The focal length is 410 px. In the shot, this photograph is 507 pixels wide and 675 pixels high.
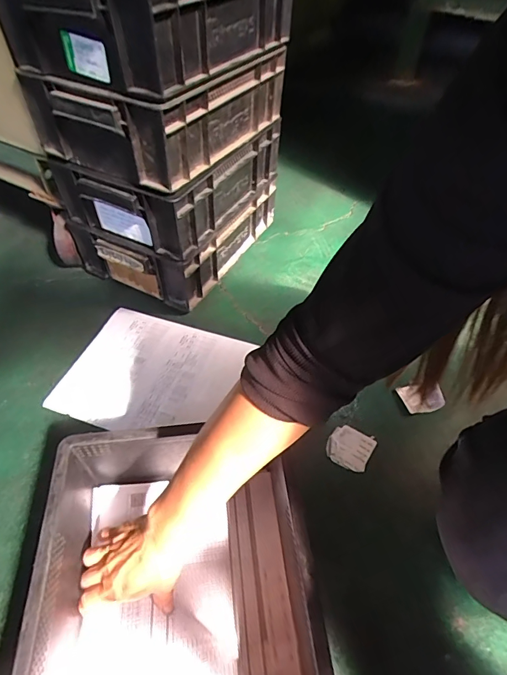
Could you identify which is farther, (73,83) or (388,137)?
(388,137)

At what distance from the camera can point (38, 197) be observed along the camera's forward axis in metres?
0.74

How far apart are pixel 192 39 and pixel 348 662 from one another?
2.314ft

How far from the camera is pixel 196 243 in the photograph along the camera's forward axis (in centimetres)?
65.4

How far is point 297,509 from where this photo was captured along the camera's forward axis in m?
0.40

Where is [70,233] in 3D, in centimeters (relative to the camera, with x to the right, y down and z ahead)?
(-32.5, -18.5, 73.4)

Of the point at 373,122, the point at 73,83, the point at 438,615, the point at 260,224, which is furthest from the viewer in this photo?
the point at 373,122

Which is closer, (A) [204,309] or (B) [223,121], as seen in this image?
(B) [223,121]

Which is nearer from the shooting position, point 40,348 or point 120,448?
point 120,448

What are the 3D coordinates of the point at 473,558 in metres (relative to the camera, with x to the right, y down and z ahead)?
(0.118, 0.119, 0.222)

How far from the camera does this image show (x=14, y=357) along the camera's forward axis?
660 mm

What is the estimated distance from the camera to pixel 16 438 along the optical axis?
58.0 cm

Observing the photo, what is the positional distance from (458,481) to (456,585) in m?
0.32

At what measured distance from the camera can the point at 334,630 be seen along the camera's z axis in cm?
43.6

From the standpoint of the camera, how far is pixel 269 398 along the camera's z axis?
304 mm

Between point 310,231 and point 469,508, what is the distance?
30.04 inches

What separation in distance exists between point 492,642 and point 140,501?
412 millimetres

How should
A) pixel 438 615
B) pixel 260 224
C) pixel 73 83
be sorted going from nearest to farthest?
1. pixel 438 615
2. pixel 73 83
3. pixel 260 224

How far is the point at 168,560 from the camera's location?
1.263ft

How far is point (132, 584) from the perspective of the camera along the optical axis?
0.38 metres

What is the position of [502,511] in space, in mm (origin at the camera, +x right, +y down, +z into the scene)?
(126, 88, 209)

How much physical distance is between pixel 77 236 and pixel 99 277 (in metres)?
0.09

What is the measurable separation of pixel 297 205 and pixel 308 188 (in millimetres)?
82
